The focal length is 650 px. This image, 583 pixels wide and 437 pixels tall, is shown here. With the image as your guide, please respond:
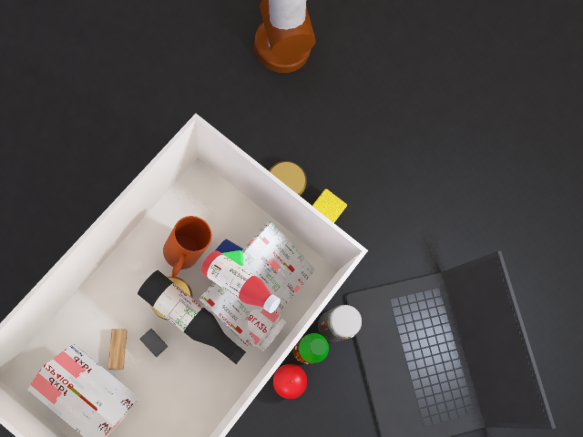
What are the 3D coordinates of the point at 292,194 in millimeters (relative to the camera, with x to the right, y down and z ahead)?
(2, -44, 1172)

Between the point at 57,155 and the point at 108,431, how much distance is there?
57.5 cm

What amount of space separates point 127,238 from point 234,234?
220 millimetres

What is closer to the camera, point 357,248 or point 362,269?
point 357,248

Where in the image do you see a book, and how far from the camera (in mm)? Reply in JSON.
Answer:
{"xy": [269, 266], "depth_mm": 1265}

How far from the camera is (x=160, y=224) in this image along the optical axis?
4.422 ft

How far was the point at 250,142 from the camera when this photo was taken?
4.654 feet

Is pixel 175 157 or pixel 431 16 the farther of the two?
pixel 431 16

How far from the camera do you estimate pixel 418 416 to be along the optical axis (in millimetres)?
1312

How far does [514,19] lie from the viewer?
5.177ft

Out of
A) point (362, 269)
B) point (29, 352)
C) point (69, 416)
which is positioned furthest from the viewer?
point (362, 269)

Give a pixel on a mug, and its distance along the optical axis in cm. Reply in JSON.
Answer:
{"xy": [189, 238], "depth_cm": 134.1}

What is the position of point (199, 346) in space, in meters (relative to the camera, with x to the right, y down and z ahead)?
(-0.183, 0.256, 1.300)

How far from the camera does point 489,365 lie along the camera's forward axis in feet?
4.204

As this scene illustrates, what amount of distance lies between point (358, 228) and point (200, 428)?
0.522 m

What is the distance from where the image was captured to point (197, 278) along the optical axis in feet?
4.367

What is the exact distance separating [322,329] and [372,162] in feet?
1.292

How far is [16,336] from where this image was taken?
3.794 feet

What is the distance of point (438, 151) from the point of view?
1.470 metres
